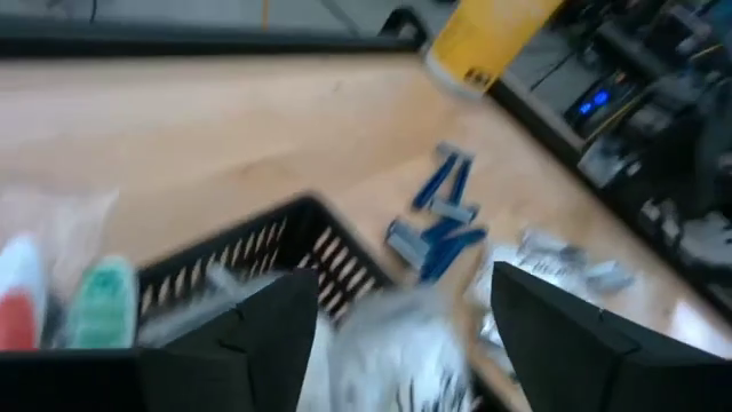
The black tray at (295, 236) lies to the gripper's left.
Measured along the approach axis, the fingertips are short of the black tray by 8.4cm.
